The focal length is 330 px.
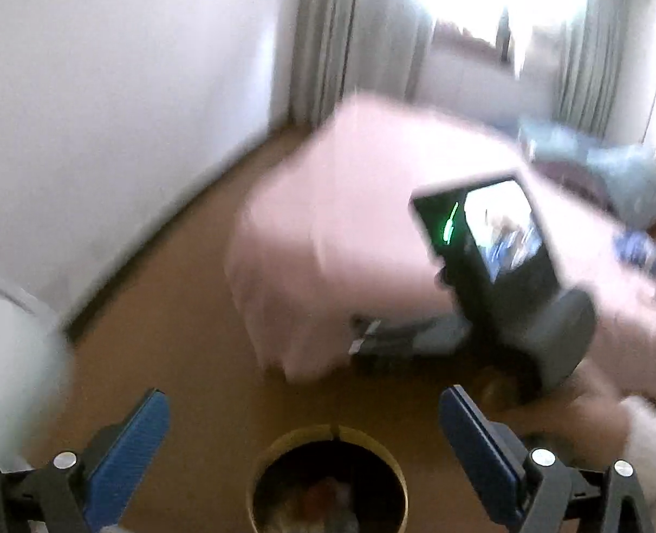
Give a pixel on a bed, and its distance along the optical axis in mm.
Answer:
(354,226), 550 mm

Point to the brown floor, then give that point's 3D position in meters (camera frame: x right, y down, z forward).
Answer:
(190, 340), at (-0.336, 0.180, 0.759)

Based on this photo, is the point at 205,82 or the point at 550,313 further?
the point at 205,82

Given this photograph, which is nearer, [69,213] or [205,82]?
[69,213]

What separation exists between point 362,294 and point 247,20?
4.245 feet

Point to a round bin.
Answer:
(396, 492)

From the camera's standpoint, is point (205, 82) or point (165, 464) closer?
point (165, 464)

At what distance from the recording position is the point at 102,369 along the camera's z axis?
0.64 metres

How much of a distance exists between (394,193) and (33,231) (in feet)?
2.49

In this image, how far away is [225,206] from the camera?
1.30m

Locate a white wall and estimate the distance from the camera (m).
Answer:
(55,108), 0.446 m

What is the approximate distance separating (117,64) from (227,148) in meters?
0.76

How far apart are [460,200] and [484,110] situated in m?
2.14

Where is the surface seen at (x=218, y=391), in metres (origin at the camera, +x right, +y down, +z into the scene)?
(-0.236, 0.271, 0.663)

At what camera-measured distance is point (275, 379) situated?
70.7 cm

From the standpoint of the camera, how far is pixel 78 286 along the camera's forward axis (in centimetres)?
66.6

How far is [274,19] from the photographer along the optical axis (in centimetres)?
133.0

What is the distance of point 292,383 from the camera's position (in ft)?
2.31

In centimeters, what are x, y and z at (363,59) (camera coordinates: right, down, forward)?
(24.6, -125.3, 173.7)

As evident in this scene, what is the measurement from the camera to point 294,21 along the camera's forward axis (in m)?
1.58

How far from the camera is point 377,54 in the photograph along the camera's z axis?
1702 mm
